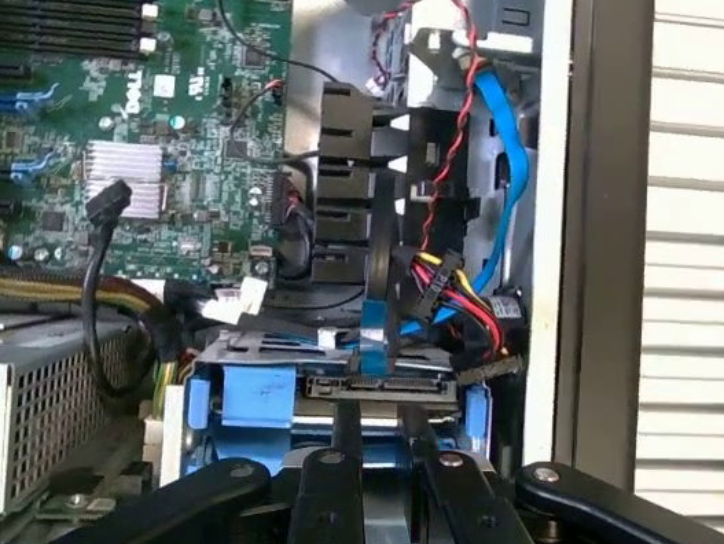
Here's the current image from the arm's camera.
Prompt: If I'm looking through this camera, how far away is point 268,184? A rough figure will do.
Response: 34 centimetres

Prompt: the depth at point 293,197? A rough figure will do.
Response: 34 centimetres

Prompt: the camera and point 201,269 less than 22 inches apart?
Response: yep

